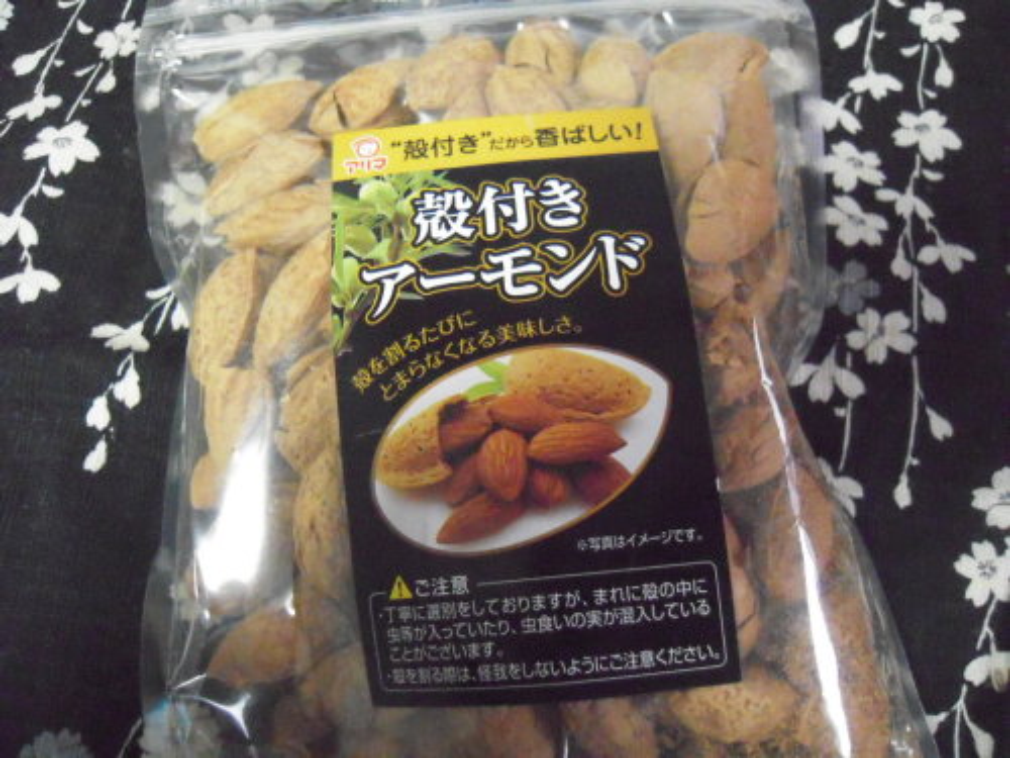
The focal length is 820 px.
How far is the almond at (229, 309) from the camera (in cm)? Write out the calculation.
Edge pixels: (246, 249), (204, 386)
True size ≈ 3.7 cm
Size in pixels = sqrt((246 - 204)^2 + (386 - 249)^2) = 143 px
Distance = focal length * true size / size in pixels = 820 * 3.7 / 143 = 21.2 cm
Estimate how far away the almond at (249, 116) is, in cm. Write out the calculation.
Edge pixels: (194, 146), (319, 83)
True size ≈ 3.8 cm
Size in pixels = sqrt((319 - 194)^2 + (146 - 83)^2) = 140 px
Distance = focal length * true size / size in pixels = 820 * 3.8 / 140 = 22.3 cm
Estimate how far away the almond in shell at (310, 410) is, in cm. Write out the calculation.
Edge pixels: (310, 353), (310, 462)
True size ≈ 2.9 cm
Size in pixels = 462 - 353 = 109 px
Distance = focal length * true size / size in pixels = 820 * 2.9 / 109 = 21.8 cm
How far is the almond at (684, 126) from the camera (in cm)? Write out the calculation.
Edge pixels: (651, 71), (688, 193)
True size ≈ 3.4 cm
Size in pixels = sqrt((688 - 651)^2 + (193 - 71)^2) = 127 px
Distance = focal length * true size / size in pixels = 820 * 3.4 / 127 = 22.0 cm
